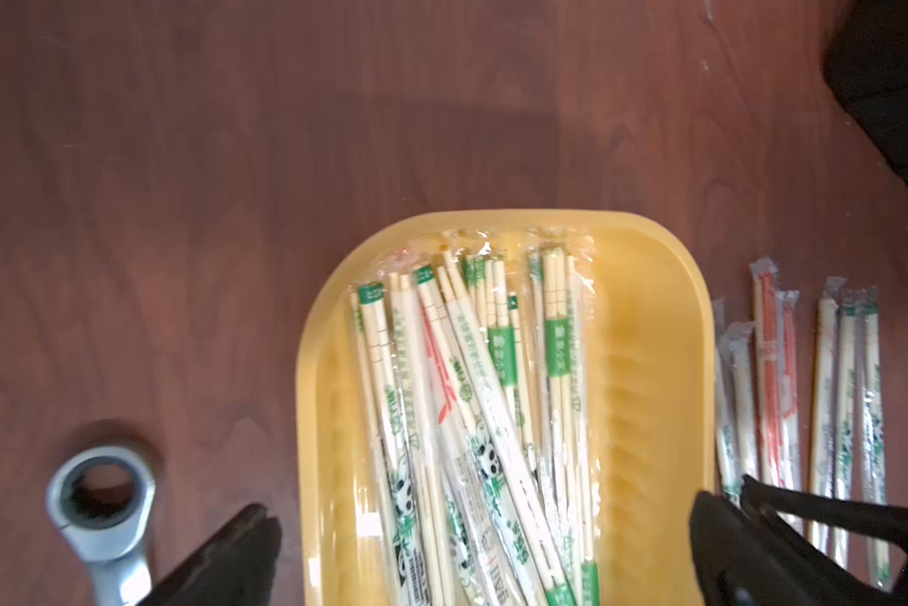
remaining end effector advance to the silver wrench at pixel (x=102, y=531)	0.039 m
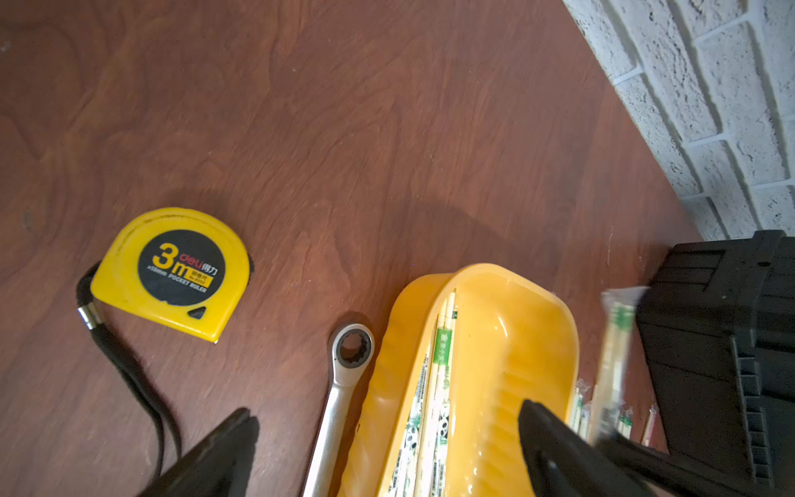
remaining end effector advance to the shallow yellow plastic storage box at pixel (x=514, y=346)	0.134 m
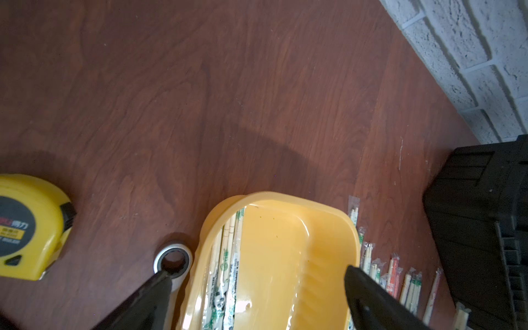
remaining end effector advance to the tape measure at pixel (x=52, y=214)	0.029 m
